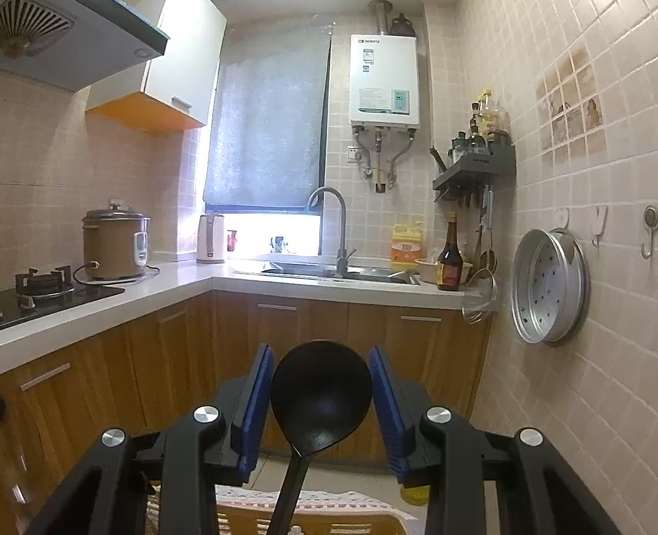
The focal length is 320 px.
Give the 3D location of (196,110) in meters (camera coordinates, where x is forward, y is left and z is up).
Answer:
(1.262, 0.617, 0.741)

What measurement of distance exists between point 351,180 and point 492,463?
1607 millimetres

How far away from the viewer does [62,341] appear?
0.46 m

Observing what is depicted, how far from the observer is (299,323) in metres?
1.10

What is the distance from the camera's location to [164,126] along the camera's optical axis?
51.46 inches

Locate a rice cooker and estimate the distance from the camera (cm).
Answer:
[117,243], 91.8 cm

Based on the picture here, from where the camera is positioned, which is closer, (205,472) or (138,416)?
(205,472)

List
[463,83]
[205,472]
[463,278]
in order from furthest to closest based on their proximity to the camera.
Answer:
[463,83], [463,278], [205,472]

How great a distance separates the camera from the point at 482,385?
1.01 meters

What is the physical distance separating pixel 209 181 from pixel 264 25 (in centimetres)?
106.4

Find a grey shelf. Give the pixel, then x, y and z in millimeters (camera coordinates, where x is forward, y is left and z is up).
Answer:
(474, 171), at (881, -452, 301)

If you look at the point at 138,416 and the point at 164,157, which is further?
the point at 164,157

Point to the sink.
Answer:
(325, 274)

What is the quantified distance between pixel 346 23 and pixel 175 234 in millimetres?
1544

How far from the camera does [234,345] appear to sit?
3.796 ft

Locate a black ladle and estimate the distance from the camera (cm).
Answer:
(320, 397), 10.8 cm

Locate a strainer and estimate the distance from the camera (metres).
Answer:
(482,295), 0.960 metres

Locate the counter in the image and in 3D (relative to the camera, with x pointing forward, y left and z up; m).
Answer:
[171, 284], at (0.930, 0.506, -0.052)

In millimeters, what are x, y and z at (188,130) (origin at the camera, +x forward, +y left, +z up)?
(1435, 731, 721)

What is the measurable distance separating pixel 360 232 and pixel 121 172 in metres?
1.24

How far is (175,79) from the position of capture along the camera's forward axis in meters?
1.05

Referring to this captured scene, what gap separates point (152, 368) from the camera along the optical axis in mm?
794

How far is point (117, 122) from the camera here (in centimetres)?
113.2
